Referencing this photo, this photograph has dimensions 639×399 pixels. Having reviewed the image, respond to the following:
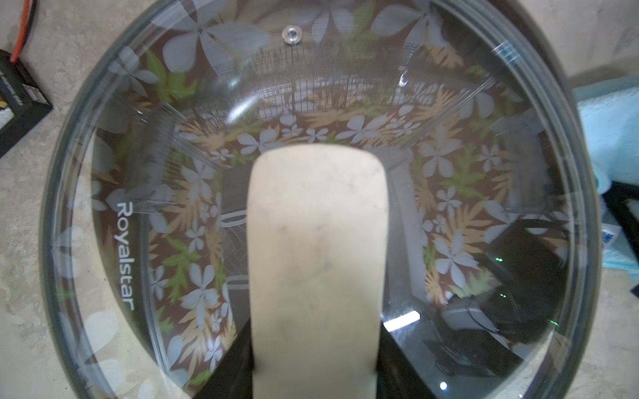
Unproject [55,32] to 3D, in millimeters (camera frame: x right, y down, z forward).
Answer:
(-278, -163, 237)

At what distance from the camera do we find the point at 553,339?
0.117 meters

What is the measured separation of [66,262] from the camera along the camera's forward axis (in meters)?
0.129

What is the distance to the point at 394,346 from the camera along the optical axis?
7.6cm

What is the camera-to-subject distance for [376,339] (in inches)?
2.58

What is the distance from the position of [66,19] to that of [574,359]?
481mm

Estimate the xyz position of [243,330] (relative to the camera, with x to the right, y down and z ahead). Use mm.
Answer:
(-27, 46, 82)

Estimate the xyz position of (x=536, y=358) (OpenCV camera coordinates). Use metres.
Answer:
(0.122, 0.084, 0.124)

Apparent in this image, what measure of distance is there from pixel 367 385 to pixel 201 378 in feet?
0.565

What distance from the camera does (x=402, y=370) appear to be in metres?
0.068

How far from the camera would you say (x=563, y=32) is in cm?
21.2

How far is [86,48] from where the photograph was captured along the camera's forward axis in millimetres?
237

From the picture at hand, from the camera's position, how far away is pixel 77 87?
0.239 metres

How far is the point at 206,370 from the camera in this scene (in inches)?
7.08
